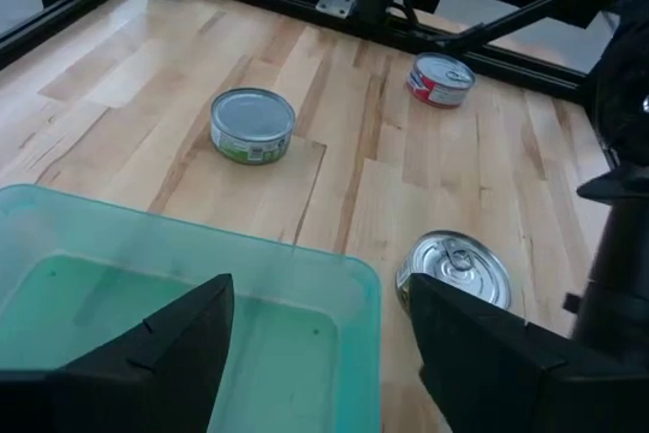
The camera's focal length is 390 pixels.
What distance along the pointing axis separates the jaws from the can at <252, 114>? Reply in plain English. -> 306 millimeters or so.
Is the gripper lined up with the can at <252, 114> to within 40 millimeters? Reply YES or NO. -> NO.
